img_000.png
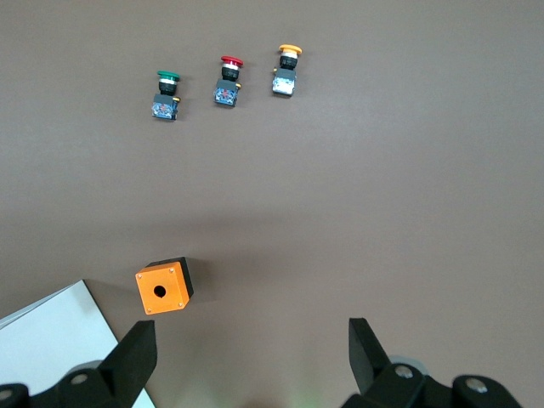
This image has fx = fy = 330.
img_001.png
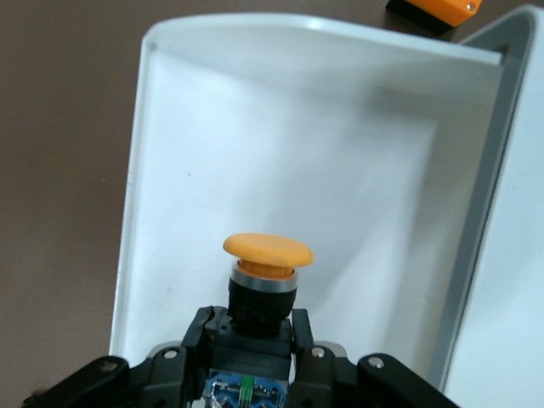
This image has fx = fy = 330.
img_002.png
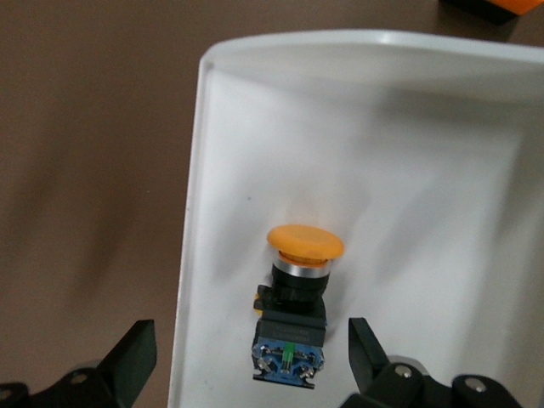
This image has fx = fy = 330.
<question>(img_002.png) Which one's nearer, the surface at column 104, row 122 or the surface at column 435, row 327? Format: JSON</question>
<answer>{"result": "surface at column 435, row 327"}</answer>
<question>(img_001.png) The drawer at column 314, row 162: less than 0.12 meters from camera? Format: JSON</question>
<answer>{"result": false}</answer>
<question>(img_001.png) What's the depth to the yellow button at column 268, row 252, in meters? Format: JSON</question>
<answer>{"result_m": 0.141}</answer>
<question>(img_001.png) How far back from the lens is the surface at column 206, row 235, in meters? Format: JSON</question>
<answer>{"result_m": 0.205}</answer>
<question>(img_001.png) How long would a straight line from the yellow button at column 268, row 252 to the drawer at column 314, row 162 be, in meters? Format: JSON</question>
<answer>{"result_m": 0.082}</answer>
